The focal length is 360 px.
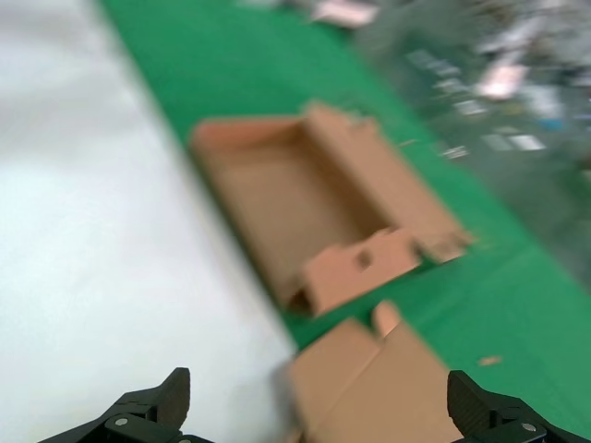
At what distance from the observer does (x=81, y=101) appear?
43.9cm

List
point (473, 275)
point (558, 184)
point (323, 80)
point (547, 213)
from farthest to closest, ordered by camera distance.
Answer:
point (558, 184) > point (547, 213) > point (323, 80) > point (473, 275)

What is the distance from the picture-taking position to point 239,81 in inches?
24.90

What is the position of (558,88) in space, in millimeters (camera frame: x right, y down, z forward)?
(3223, -1680, 4420)

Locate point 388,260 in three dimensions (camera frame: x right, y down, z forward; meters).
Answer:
(0.103, 0.042, 0.410)

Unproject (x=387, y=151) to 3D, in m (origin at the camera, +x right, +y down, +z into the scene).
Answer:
(0.155, -0.124, 0.624)

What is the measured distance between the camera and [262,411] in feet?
0.980

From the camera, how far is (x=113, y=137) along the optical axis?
0.425 metres

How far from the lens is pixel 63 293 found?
0.965ft

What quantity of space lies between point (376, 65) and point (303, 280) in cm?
329.4

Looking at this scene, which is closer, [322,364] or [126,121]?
[322,364]

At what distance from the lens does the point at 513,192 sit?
2634 mm

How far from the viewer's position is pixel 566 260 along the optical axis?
2302 millimetres

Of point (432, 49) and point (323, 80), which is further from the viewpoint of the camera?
point (432, 49)

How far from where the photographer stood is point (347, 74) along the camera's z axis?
0.843 m

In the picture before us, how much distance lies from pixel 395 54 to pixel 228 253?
375.7 centimetres

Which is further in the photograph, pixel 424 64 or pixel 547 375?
pixel 424 64

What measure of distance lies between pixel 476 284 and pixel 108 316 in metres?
0.487

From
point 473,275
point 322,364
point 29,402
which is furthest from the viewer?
point 473,275

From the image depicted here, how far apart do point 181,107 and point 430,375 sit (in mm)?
476

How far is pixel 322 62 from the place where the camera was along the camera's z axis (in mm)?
834

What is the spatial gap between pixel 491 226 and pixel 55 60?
0.737 metres

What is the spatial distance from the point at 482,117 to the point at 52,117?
3692 mm
